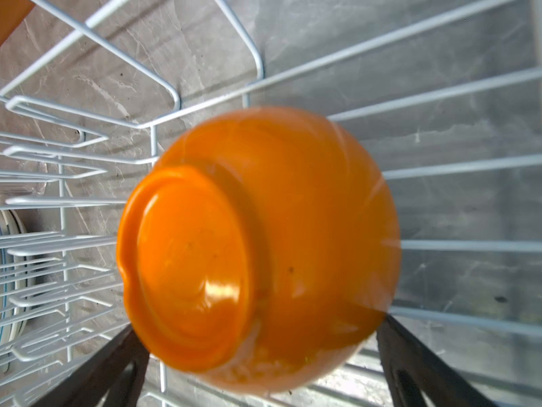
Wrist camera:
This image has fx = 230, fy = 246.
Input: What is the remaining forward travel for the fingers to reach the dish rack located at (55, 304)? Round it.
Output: Projected onto the approach axis, the distance from the fingertips to the dish rack located at (55, 304) comes to 14 cm.
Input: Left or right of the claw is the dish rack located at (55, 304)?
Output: With the gripper as reference, the dish rack located at (55, 304) sits to the left.
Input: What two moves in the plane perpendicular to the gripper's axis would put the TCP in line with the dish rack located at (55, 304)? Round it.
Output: The in-plane displacement from the gripper axis to the dish rack located at (55, 304) amounts to 26 cm to the left and 15 cm down.
